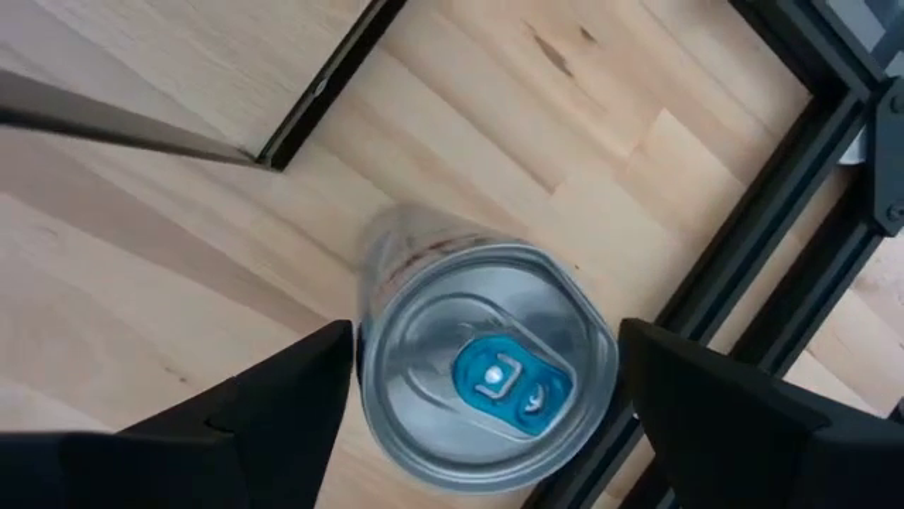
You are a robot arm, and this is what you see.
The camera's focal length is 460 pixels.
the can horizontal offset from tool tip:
left by 0.3 cm
